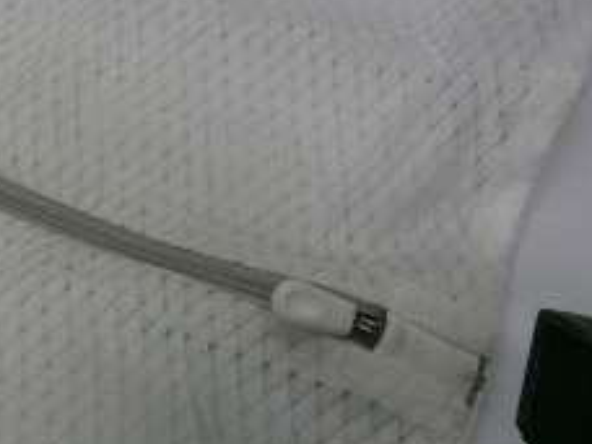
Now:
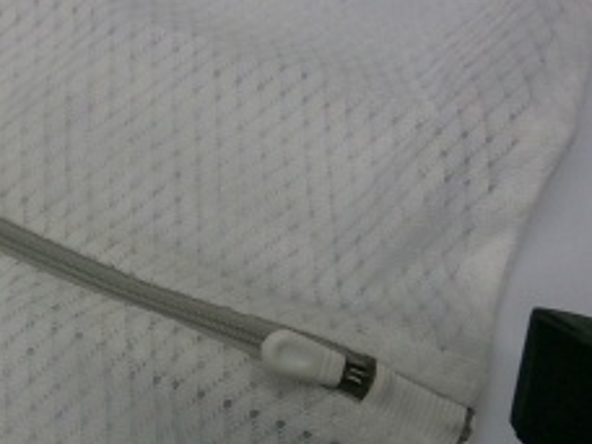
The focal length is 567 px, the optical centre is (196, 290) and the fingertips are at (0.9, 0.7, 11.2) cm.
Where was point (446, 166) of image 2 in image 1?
[456, 118]
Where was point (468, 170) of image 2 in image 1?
[479, 121]
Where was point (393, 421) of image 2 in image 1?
[405, 370]
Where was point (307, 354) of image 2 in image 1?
[317, 304]
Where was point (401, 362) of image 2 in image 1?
[412, 311]
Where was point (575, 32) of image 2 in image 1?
out of view
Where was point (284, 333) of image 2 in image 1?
[293, 284]
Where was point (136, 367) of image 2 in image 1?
[148, 322]
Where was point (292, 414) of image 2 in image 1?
[303, 364]
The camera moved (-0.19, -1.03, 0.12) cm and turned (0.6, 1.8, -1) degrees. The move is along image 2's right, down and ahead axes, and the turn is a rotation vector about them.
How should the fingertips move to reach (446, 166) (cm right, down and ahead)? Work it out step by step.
In image 1: (456, 118)
Lens distortion: small
Corrected for the turn = (456, 118) rotated by (-0.6, -1.8, 1) degrees = (437, 131)
Parallax in y = 131 - 166 = -35 px
Pixels from centre = 131 - 290 = -159 px
Depth = (focal length * move down - pixels from centre * move ahead) / parallax = (567 * (-1.03) - (-159) * 0.12) / (-35) = (-584.01 - (-19.08)) / (-35) = -564.93 / (-35) = 16.1 cm
Right of the camera = (x - centre x) * depth / focal length = (446 - 196) * 16.1 / 567 = 7.1 cm
Down from the camera = (y - centre y) * depth / focal length = (166 - 290) * 16.1 / 567 = -3.5 cm
From the fingertips = (right, down, depth) - fingertips = (7.1, -3.5, 16.1) - (0.9, 0.7, 11.2) = (6.2, -4.2, 4.9) cm
Would the fingertips close on that exact spot? no
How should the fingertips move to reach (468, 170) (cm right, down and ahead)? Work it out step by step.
In image 1: (479, 121)
Lens distortion: small
Corrected for the turn = (479, 121) rotated by (-0.6, -1.8, 1) degrees = (459, 135)
Parallax in y = 135 - 170 = -35 px
Pixels from centre = 135 - 290 = -155 px
Depth = (focal length * move down - pixels from centre * move ahead) / parallax = (567 * (-1.03) - (-155) * 0.12) / (-35) = (-584.01 - (-18.6)) / (-35) = -565.41 / (-35) = 16.2 cm
Right of the camera = (x - centre x) * depth / focal length = (468 - 196) * 16.2 / 567 = 7.8 cm
Down from the camera = (y - centre y) * depth / focal length = (170 - 290) * 16.2 / 567 = -3.4 cm
From the fingertips = (right, down, depth) - fingertips = (7.8, -3.4, 16.2) - (0.9, 0.7, 11.2) = (6.9, -4.1, 5.0) cm
Would the fingertips close on that exact spot? no
